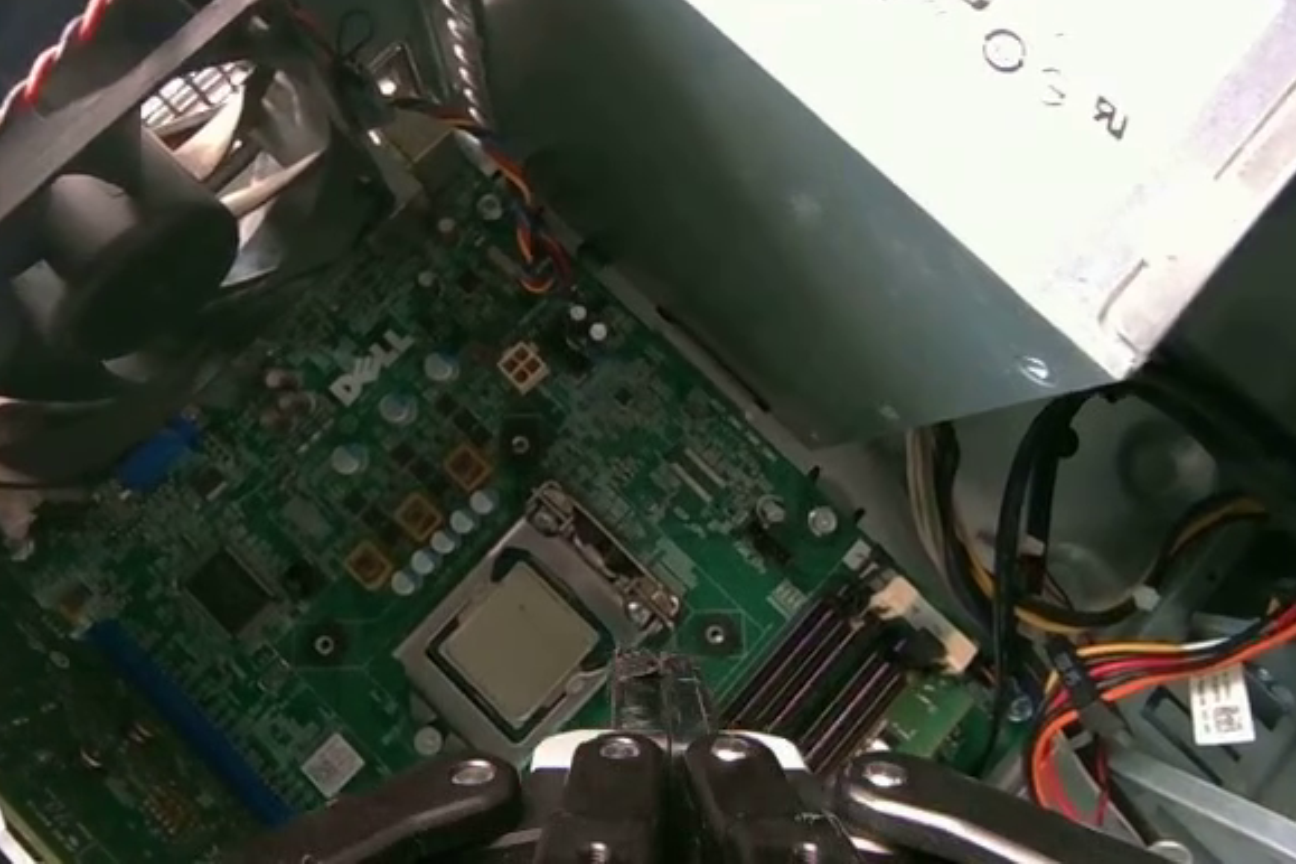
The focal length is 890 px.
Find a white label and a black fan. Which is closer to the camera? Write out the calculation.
White label: pixel (1221, 706), depth ≈ 21.0 cm
Black fan: pixel (130, 220), depth ≈ 14.3 cm
Compare the depths: 14.3 < 21.0
Closer to the camera: black fan
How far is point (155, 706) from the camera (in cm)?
22.5
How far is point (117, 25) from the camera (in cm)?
11.7
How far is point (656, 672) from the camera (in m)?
0.147
